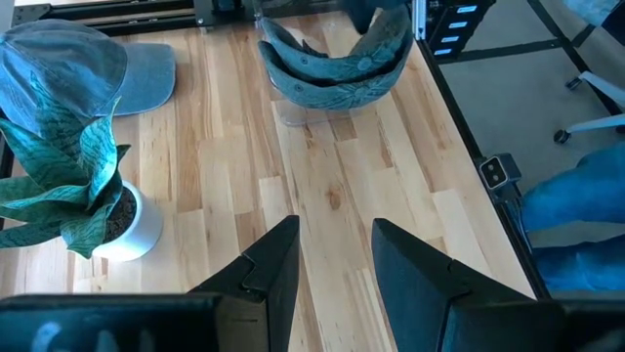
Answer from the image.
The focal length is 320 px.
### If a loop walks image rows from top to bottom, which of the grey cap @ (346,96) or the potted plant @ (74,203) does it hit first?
the grey cap

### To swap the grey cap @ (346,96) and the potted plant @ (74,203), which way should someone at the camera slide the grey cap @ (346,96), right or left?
left

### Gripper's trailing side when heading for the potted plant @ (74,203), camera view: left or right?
right

